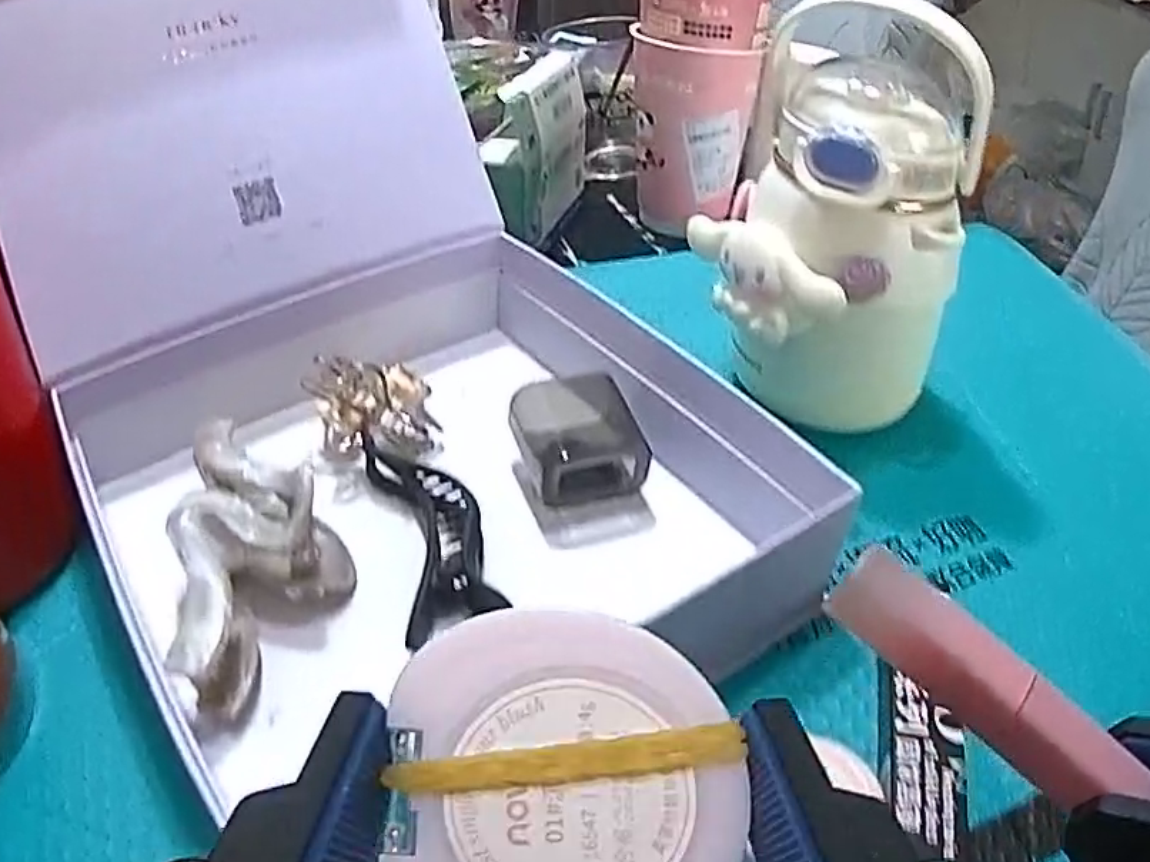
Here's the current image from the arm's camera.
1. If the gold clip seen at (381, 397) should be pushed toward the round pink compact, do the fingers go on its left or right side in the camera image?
left
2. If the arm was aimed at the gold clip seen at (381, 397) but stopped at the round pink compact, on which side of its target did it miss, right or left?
right
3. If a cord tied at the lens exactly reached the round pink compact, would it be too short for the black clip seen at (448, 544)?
yes
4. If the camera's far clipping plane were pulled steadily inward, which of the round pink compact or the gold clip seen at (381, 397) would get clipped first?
the gold clip
